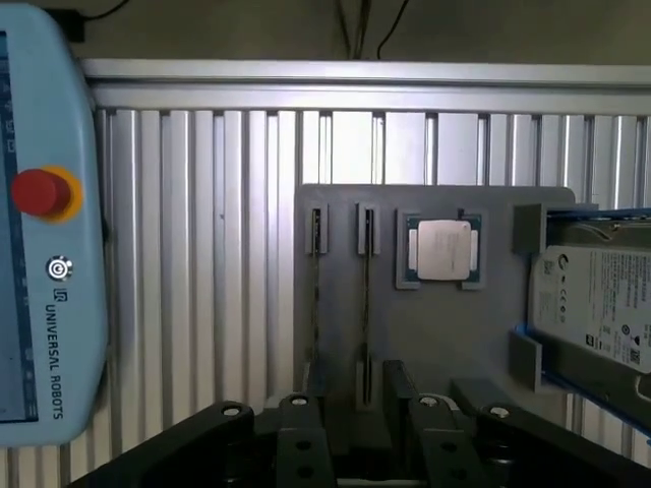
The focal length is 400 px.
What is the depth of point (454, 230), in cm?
28.1
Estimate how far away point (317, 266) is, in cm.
29.5
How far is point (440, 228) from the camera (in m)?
0.280
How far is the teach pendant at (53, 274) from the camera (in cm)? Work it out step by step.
Real span ≈ 28.8 cm
Opposite edges: (53, 20), (53, 444)
Apparent span = 444 − 20 = 424 px
Depth = focal length × real span ÷ apparent span = 400 × 28.8 ÷ 424 = 27.2 cm
